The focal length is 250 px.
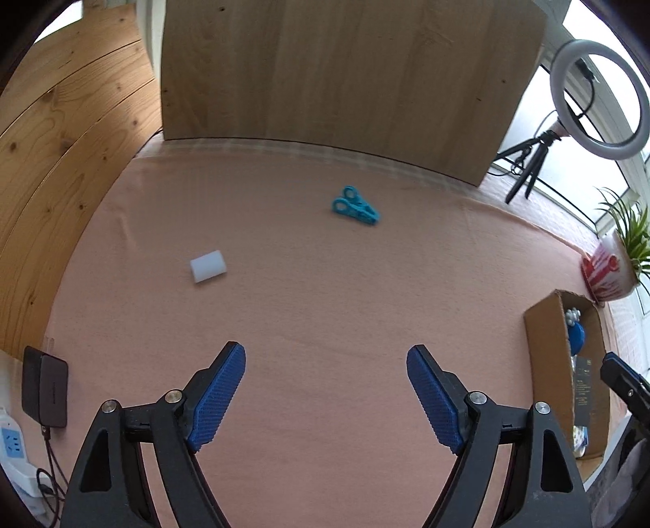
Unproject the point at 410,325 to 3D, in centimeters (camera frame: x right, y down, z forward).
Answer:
(7.6, 4.4, 21.7)

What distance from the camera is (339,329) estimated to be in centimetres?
20.3

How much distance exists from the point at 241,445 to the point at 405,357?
15.1 cm

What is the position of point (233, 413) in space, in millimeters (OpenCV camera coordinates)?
(-68, 99, 154)

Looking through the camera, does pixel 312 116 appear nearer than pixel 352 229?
No

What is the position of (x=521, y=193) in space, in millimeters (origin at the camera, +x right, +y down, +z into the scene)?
(477, -205, 448)

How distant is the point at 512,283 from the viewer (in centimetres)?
27.6

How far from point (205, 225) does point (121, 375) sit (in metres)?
0.164

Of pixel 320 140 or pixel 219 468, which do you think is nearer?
pixel 219 468

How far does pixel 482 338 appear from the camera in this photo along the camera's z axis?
225 millimetres

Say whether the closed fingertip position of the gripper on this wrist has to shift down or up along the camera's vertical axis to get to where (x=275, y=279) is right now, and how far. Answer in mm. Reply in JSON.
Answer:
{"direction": "up", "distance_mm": 33}

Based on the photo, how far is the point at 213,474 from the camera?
126 millimetres

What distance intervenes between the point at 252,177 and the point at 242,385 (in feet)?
0.744

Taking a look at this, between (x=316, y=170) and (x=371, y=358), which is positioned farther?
(x=316, y=170)

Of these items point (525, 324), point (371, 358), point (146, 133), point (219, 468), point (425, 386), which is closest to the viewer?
point (425, 386)

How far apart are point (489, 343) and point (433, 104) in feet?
1.072

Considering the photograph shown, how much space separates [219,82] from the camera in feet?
0.780

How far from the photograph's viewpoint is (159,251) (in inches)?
7.97

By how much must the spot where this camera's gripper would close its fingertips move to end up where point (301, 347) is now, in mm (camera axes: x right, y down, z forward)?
(-20, 20, 59)

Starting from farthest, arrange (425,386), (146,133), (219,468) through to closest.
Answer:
(146,133) > (219,468) > (425,386)

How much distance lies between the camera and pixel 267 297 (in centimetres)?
20.4

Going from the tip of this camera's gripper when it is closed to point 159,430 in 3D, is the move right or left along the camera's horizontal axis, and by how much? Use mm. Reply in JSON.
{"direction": "left", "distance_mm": 49}

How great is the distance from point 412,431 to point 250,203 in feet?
0.880

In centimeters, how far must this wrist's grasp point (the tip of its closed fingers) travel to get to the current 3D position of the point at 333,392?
7.0

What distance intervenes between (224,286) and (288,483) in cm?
16.8

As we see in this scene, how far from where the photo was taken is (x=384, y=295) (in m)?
0.227

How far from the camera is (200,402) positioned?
0.067 meters
